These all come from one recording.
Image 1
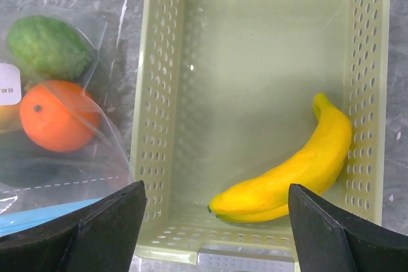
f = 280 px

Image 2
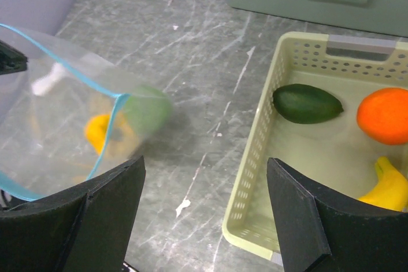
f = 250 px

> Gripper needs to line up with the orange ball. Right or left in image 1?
Left
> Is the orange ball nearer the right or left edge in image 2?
Right
